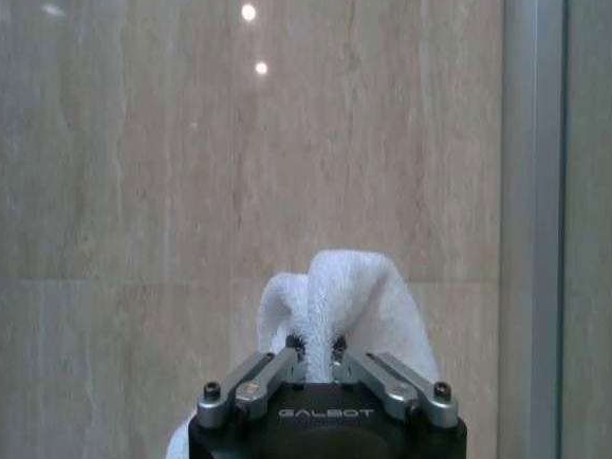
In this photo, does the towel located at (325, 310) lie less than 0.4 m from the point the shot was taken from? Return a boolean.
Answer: True
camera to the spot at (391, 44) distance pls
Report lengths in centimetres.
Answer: About 32.4 cm
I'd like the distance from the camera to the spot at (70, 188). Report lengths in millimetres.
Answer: About 315 mm
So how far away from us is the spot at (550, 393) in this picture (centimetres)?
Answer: About 29.2 cm
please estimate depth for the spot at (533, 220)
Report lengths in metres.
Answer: About 0.296 m
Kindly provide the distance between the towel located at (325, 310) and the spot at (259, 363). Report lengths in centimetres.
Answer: About 4.3 cm
